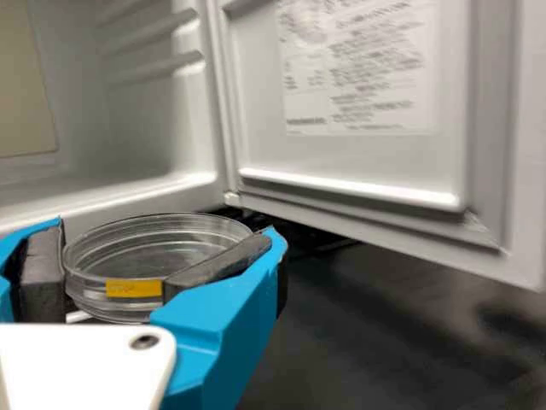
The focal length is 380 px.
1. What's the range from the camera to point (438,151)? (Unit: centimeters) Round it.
I'd estimate 23 cm.
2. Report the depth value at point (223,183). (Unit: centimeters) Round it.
Around 47 cm.
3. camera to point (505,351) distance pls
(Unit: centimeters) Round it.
Its depth is about 22 cm.
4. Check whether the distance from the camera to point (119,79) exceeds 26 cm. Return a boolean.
true
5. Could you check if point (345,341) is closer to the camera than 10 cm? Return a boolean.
false
